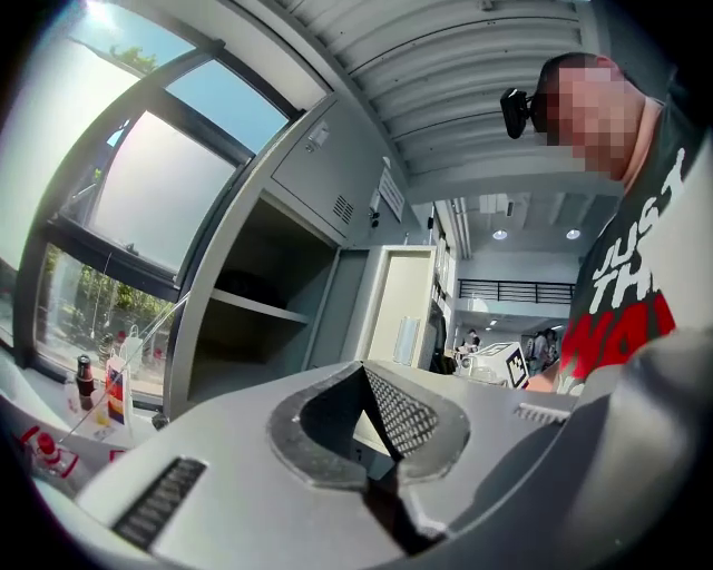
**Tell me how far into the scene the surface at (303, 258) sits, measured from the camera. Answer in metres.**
0.546 meters

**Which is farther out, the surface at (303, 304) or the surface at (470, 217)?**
the surface at (470, 217)

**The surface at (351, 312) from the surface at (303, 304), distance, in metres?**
0.174 meters

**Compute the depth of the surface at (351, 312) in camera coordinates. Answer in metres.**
0.384 meters

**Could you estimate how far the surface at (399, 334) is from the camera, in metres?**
0.321 meters

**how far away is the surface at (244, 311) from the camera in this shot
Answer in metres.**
0.598 meters

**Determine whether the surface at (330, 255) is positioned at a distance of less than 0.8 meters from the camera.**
yes

